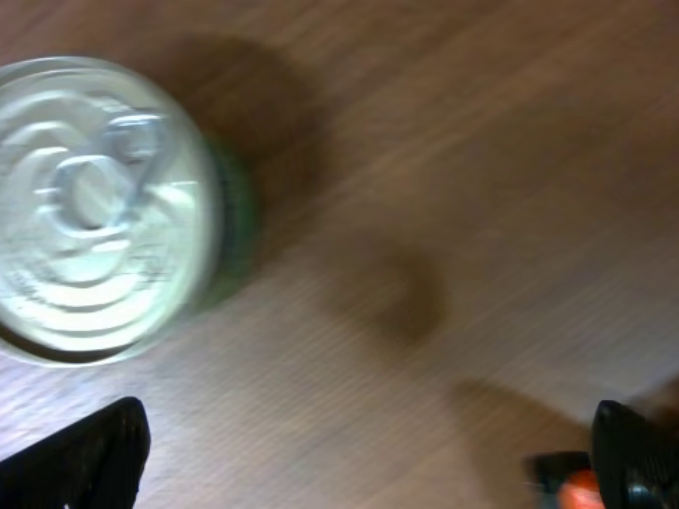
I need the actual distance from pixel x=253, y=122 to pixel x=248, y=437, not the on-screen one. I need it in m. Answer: About 0.099 metres
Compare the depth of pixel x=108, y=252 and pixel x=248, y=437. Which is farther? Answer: Pixel x=248, y=437
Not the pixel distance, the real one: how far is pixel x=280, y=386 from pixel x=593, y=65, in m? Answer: About 0.135 metres
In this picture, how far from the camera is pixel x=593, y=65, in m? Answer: About 0.129 metres
